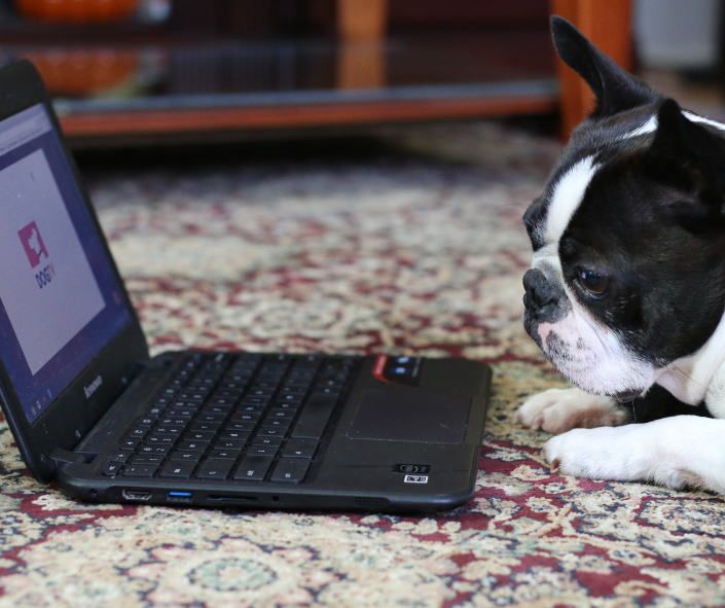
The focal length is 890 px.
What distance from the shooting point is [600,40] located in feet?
6.72

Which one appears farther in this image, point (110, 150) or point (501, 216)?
point (110, 150)

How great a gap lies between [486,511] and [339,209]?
1.44 meters

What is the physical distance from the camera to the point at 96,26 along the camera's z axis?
392cm

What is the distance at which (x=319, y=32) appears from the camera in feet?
13.4

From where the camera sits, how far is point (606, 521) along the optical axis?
81cm

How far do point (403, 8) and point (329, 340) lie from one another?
115 inches

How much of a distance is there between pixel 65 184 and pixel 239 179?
59.1 inches

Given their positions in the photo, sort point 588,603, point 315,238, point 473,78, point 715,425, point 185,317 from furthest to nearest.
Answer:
point 473,78, point 315,238, point 185,317, point 715,425, point 588,603

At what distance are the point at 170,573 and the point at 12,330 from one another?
28 cm

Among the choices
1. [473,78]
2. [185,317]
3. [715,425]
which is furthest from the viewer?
[473,78]

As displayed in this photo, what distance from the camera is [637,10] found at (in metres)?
4.66

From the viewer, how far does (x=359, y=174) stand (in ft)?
8.41

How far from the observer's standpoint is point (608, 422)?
1021 mm

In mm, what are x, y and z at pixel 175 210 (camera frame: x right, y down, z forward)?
(-456, -228, 2160)

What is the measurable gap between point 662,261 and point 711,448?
18 cm

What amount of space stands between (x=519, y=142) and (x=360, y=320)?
5.63 feet

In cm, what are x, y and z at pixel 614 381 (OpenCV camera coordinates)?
(26, 8, 91)

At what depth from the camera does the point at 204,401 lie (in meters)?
0.97

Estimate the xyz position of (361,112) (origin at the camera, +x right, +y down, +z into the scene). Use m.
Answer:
(0.00, -0.49, 2.28)

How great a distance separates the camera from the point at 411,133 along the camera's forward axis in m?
3.23

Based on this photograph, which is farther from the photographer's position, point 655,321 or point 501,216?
point 501,216

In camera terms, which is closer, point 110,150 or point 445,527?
point 445,527
